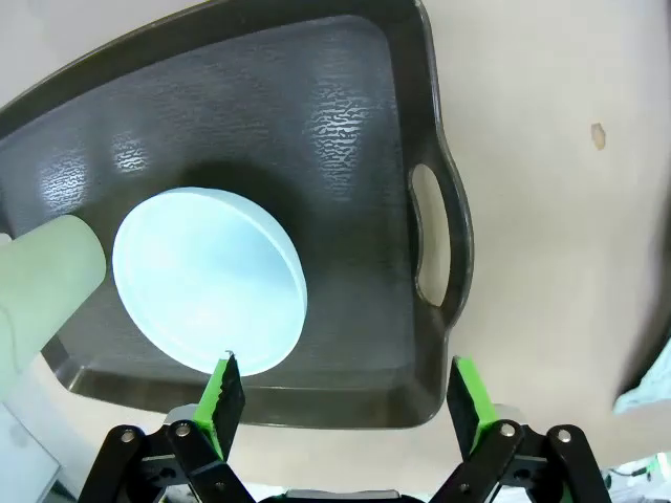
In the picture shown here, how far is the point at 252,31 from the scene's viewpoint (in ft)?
0.570

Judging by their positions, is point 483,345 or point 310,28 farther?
point 483,345

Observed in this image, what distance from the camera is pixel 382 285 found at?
232mm

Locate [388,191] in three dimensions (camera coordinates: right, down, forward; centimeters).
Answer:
(3.4, -3.9, 20.5)

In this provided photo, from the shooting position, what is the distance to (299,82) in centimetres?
18.7

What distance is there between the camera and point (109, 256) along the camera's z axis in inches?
10.52

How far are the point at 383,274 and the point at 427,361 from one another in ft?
0.224

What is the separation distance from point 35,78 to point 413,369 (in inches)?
14.92

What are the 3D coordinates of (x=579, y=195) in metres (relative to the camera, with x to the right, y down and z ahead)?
(0.140, -0.037, 0.177)

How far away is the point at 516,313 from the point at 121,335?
1.041 ft

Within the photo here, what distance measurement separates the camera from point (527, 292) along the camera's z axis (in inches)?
8.34

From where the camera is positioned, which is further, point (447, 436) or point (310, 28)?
point (447, 436)

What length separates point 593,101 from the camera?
0.153 m

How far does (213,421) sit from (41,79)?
0.300 metres

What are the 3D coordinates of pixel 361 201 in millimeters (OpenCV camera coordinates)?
(20, -34, 211)

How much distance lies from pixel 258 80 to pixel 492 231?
0.503 ft

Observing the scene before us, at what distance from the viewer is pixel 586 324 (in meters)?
0.211

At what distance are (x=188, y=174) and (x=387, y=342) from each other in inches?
6.70

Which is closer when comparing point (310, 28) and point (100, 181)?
point (310, 28)

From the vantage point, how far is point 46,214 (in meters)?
0.266

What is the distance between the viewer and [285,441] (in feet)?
1.127
